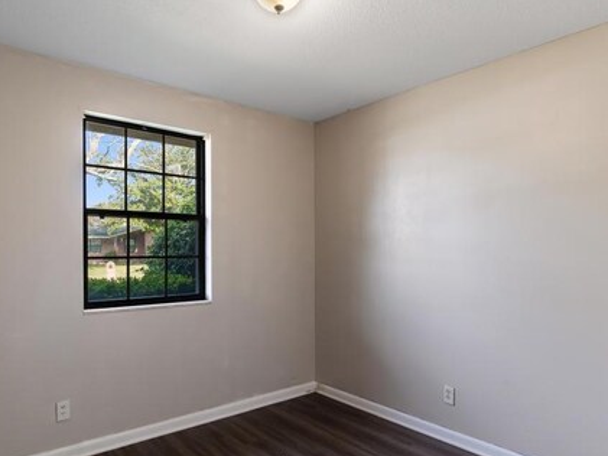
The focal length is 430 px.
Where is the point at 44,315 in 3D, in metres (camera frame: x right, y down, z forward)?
(-1.55, 0.52, 2.37)

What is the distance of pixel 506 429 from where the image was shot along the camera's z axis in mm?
2625

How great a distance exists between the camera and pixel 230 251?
330 centimetres

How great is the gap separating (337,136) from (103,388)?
2.68m

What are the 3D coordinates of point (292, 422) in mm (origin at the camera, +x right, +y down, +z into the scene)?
(-93, 1466, 3114)

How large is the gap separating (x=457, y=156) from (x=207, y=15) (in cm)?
179

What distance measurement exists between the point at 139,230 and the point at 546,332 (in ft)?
8.56

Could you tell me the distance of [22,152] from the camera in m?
2.36

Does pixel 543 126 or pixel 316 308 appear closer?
pixel 543 126

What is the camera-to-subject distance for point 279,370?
3.58 m

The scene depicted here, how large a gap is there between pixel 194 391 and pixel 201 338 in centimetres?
39

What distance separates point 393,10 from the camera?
2199mm

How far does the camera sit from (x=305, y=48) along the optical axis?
255 centimetres

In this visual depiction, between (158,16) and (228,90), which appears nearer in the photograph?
(158,16)

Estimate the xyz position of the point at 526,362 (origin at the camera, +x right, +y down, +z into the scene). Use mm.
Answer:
(1289, 798, 2576)

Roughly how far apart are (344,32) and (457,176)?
1213 mm

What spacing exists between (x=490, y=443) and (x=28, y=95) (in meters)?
3.49

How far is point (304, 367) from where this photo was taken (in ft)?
12.4

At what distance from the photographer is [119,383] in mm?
2645

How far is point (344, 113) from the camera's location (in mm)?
3703

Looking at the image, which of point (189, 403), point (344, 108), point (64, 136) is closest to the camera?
point (64, 136)

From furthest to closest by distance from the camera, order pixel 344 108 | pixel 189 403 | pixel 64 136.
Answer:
pixel 344 108, pixel 189 403, pixel 64 136
